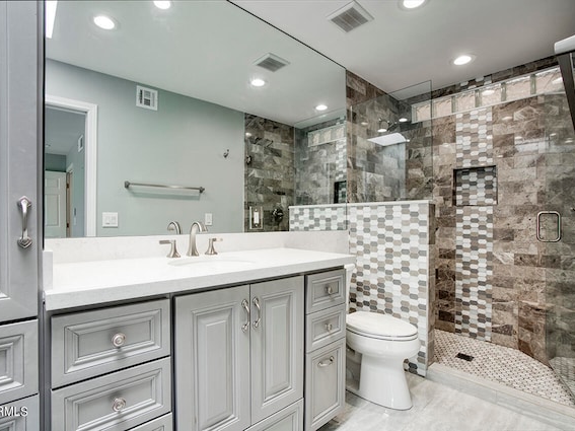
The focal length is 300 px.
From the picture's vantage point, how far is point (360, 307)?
2.62 meters

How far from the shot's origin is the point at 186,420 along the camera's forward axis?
1.06 meters

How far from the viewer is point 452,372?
219 centimetres

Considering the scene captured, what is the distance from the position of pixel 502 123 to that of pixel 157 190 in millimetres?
2995

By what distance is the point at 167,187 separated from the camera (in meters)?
1.63

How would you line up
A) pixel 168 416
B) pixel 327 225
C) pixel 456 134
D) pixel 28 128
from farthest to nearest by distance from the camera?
pixel 456 134
pixel 327 225
pixel 168 416
pixel 28 128

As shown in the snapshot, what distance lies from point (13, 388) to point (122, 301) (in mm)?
313

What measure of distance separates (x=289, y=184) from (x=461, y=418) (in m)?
1.82

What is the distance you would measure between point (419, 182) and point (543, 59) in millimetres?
1338

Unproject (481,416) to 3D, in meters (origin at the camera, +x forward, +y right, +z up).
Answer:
(1.82, 1.15, -1.20)

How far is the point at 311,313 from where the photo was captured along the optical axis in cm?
150

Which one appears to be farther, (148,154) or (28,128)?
(148,154)

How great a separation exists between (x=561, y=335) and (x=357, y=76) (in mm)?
2495

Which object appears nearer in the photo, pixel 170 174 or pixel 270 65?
pixel 170 174

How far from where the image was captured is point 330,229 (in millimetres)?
2520

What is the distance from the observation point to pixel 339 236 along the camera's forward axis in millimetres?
2585

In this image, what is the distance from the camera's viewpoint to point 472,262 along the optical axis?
2.96 m

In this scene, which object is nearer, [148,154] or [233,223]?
[148,154]

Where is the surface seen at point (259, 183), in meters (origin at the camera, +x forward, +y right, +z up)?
(2.09, -0.20, 0.23)

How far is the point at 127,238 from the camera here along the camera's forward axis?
1503mm

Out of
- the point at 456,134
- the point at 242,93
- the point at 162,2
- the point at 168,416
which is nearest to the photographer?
the point at 168,416

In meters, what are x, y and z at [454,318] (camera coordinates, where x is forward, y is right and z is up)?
(3.04, 1.67, -1.03)

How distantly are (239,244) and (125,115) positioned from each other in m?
0.97
